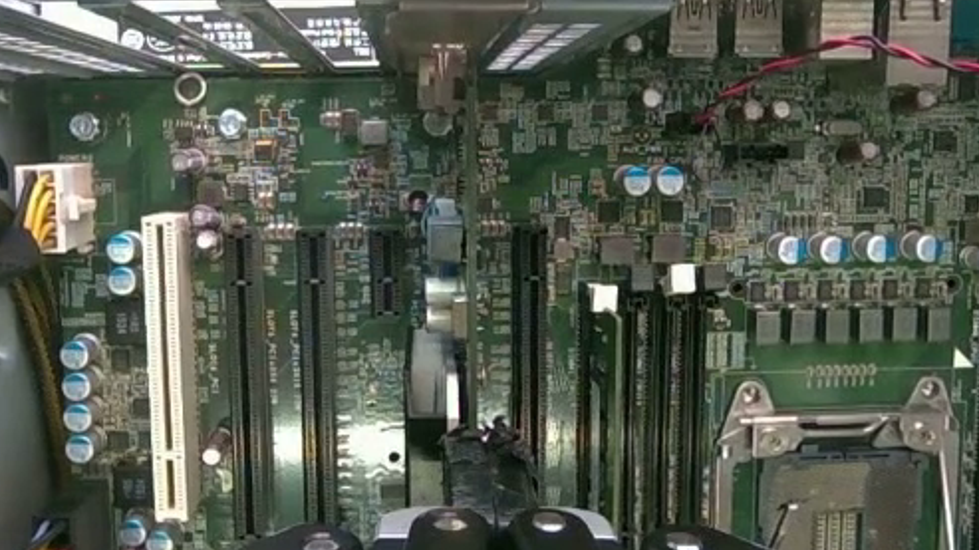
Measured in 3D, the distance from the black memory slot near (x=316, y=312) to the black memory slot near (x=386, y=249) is 2.8 cm.
